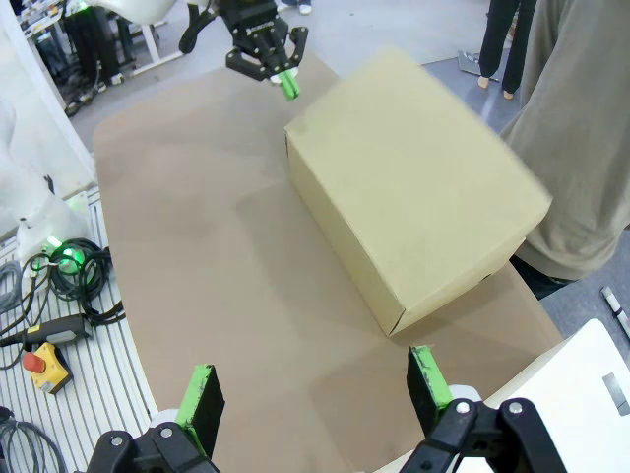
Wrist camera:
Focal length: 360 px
Let me know the depth of point (150, 147). Use mm. About 753 mm.
i need the depth for point (186, 136)
Use mm. About 744 mm.
please estimate depth for point (98, 386)
Use mm. About 536 mm.
How far does point (127, 350) sit from point (150, 147) (mm)? About 456 mm.
How far does point (43, 207) sit from point (186, 136) (mm)? About 350 mm.
Looking at this photo, is point (409, 339) or point (43, 207) farther from where the picture was taken? Point (43, 207).
Give the depth of point (125, 289) relative to the camera. Use mm. About 577 mm.
Tell me the distance between the camera and point (127, 350). Use mm. About 565 mm.
